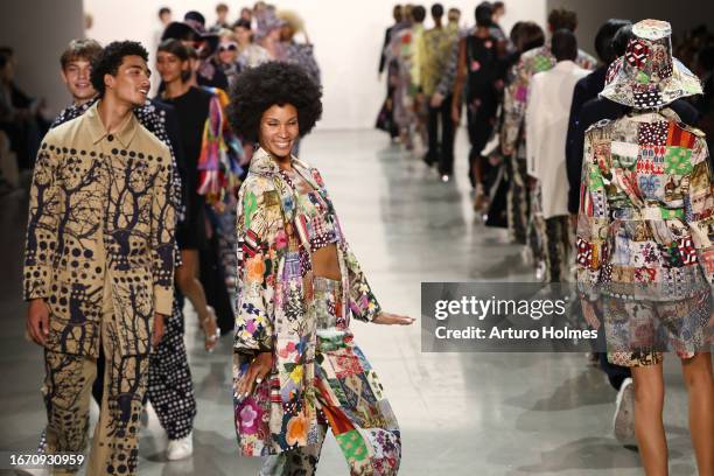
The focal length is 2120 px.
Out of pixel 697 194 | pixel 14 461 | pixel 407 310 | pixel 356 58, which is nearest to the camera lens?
pixel 697 194

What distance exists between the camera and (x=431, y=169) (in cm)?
2278

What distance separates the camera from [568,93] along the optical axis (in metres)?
10.8

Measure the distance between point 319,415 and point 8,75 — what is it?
1557 centimetres

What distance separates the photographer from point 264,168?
5655mm

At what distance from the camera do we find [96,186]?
640 cm

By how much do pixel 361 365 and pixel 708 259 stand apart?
3.78 feet

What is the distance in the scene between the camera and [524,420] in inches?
332

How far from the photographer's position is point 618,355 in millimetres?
6282

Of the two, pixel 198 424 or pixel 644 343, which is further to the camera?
pixel 198 424

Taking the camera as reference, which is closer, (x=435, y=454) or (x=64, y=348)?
(x=64, y=348)

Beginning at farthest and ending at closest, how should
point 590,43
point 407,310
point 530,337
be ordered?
point 590,43 > point 407,310 > point 530,337

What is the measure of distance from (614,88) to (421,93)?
1682 centimetres

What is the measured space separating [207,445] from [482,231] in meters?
8.23

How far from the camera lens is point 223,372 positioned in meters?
9.80

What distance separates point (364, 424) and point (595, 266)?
1.04 m

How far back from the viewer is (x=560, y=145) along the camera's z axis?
35.4 feet

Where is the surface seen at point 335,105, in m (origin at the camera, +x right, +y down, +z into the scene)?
(-0.33, -2.05, 32.82)

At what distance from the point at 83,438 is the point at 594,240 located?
69.5 inches

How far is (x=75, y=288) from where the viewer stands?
6.41 m

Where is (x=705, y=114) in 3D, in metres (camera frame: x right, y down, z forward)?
(1.79, -0.63, 10.90)

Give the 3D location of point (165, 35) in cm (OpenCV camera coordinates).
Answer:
(-103, -109, 1136)

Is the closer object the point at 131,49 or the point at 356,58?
the point at 131,49
